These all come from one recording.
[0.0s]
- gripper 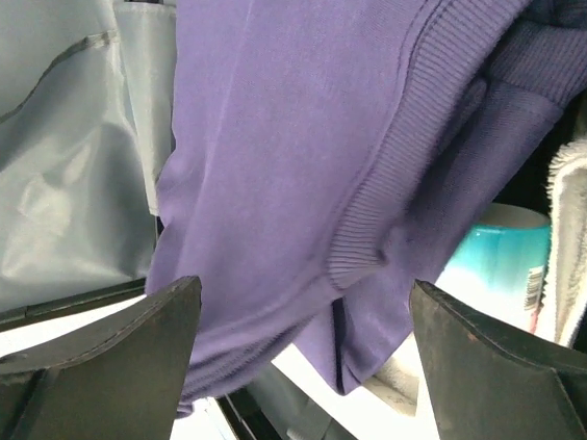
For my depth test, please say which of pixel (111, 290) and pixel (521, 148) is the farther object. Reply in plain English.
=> Of pixel (111, 290) and pixel (521, 148), the camera is farther from pixel (111, 290).
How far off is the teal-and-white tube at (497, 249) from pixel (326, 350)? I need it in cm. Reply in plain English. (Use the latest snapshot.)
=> The real-world distance between pixel (326, 350) and the teal-and-white tube at (497, 249) is approximately 11.5 centimetres.
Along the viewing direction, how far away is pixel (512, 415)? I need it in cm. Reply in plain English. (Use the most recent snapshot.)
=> Pixel (512, 415) lies at roughly 7.4 centimetres from the camera.
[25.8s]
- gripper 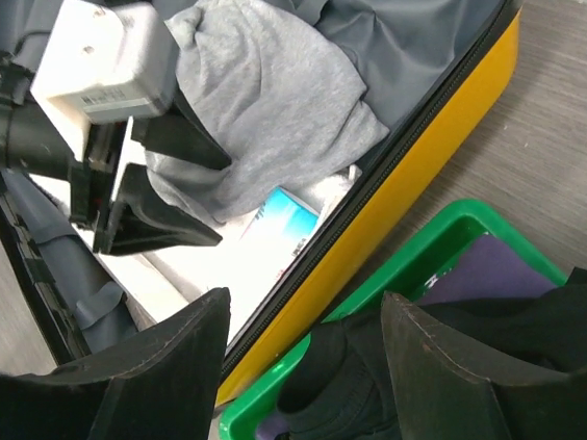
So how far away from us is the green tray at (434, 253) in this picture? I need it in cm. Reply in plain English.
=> The z-distance from the camera to the green tray at (434, 253) is 26.1 centimetres.
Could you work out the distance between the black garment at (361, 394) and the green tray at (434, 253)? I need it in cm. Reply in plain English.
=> The black garment at (361, 394) and the green tray at (434, 253) sit about 9.9 centimetres from each other.
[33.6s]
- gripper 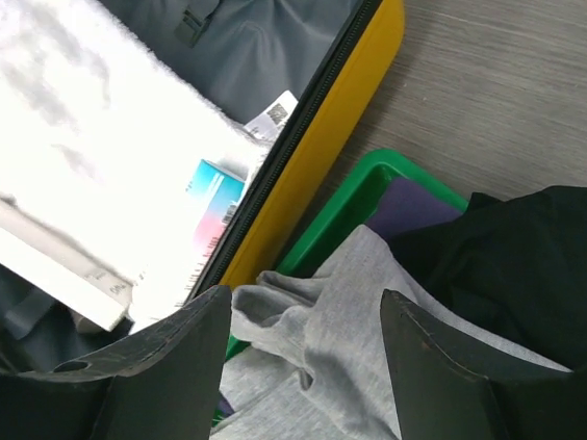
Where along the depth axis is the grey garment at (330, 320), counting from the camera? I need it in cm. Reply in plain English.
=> From the viewpoint of this photo, the grey garment at (330, 320) is 19.9 centimetres away.
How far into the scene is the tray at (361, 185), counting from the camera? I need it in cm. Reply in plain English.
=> Measured from the camera, the tray at (361, 185) is 26.6 centimetres away.
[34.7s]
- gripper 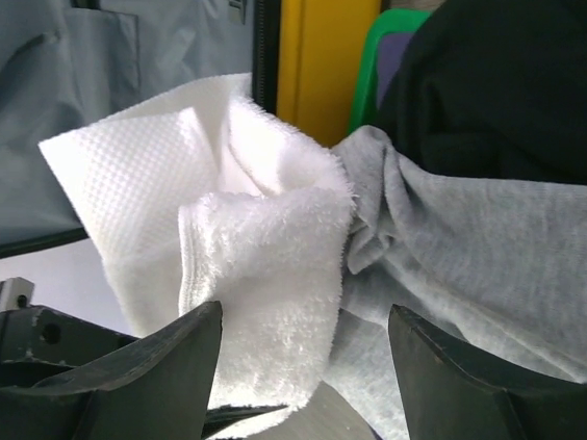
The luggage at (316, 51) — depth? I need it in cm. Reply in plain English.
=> From the lens, the luggage at (316, 51) is about 23.7 centimetres away.
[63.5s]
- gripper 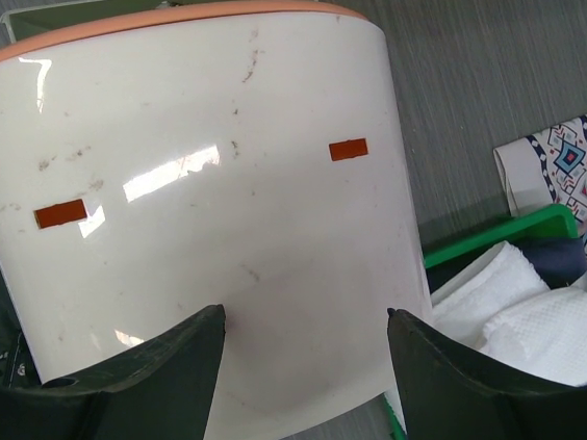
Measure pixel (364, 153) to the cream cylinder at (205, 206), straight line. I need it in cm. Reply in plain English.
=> The straight-line distance between pixel (364, 153) and the cream cylinder at (205, 206) is 7.0 centimetres.
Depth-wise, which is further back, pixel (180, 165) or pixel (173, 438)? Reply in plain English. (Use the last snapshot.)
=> In terms of distance to the camera, between pixel (180, 165) and pixel (173, 438) the larger belongs to pixel (180, 165).
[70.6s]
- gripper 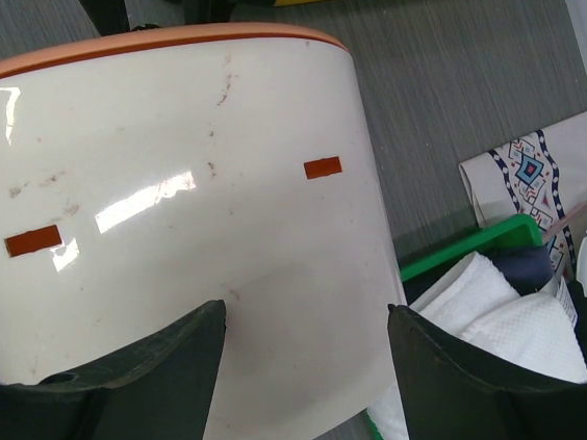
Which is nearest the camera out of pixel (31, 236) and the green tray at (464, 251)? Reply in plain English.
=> Between pixel (31, 236) and the green tray at (464, 251), the one that comes first in depth is pixel (31, 236).
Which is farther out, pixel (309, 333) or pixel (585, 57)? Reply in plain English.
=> Between pixel (585, 57) and pixel (309, 333), the one that lies farther from the camera is pixel (585, 57).
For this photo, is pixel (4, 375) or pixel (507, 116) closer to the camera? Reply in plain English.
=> Checking pixel (4, 375) against pixel (507, 116), the one with less depth is pixel (4, 375).
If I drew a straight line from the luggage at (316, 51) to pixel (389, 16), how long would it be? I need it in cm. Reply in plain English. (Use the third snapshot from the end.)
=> The segment joining the luggage at (316, 51) and pixel (389, 16) has a length of 4.6 centimetres.
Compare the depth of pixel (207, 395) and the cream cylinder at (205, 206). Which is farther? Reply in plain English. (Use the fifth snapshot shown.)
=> Of pixel (207, 395) and the cream cylinder at (205, 206), the one sitting further away is the cream cylinder at (205, 206).
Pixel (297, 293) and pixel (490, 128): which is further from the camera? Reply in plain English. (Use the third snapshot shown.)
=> Of pixel (297, 293) and pixel (490, 128), the camera is farther from pixel (490, 128).
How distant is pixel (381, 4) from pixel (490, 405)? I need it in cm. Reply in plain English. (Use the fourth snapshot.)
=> The segment joining pixel (490, 405) and pixel (381, 4) has a length of 28.2 centimetres.
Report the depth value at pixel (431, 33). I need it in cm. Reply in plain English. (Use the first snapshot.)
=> The camera's distance to pixel (431, 33) comes out to 12.7 centimetres.
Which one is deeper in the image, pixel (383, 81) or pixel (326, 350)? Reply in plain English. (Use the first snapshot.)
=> In terms of distance to the camera, between pixel (326, 350) and pixel (383, 81) the larger belongs to pixel (326, 350).
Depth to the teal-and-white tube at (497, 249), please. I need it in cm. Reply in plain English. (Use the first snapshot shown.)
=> The estimated depth of the teal-and-white tube at (497, 249) from the camera is 15.1 centimetres.
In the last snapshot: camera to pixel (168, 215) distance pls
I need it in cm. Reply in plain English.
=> The estimated depth of pixel (168, 215) from the camera is 15.7 centimetres.
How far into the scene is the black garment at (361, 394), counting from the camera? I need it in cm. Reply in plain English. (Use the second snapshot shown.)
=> The black garment at (361, 394) lies at roughly 22.9 centimetres from the camera.
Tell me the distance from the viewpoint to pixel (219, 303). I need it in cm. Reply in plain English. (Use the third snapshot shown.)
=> The estimated depth of pixel (219, 303) from the camera is 12.6 centimetres.
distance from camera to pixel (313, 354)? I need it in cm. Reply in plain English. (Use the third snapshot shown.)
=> The depth of pixel (313, 354) is 20.7 centimetres.
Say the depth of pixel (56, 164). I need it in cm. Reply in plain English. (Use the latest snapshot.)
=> The picture puts pixel (56, 164) at a depth of 15.0 centimetres.
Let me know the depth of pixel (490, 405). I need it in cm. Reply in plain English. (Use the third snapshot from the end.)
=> Looking through the camera, pixel (490, 405) is about 6.1 centimetres away.
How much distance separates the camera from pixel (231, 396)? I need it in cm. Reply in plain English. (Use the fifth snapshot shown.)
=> Relative to the camera, pixel (231, 396) sits at a depth of 15.9 centimetres.
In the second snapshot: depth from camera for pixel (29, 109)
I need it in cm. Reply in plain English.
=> Seen from the camera, pixel (29, 109) lies at a depth of 21.2 centimetres.
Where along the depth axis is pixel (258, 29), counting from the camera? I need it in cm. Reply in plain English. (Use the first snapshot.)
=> Relative to the camera, pixel (258, 29) sits at a depth of 20.1 centimetres.
